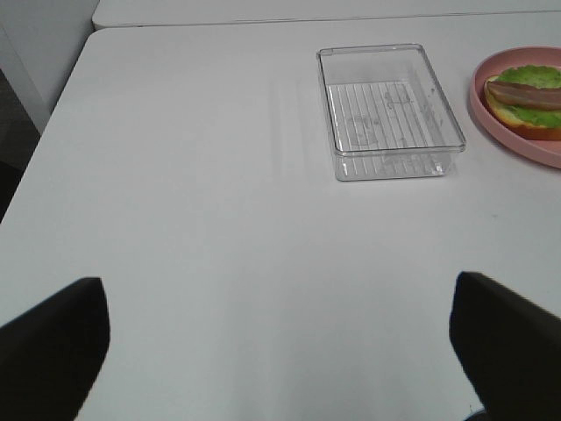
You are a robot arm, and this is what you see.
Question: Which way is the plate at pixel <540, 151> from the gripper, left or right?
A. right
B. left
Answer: A. right

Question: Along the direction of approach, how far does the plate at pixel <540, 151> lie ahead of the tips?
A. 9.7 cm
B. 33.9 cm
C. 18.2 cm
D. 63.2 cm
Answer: B. 33.9 cm

